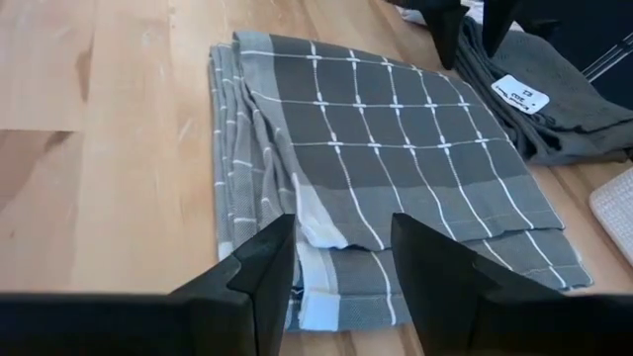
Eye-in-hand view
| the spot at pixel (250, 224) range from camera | 160 mm |
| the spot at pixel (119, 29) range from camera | 205 mm |
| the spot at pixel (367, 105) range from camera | 235 mm |
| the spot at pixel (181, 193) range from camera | 159 mm |
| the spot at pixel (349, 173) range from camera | 196 mm |
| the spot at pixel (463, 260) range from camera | 72 mm |
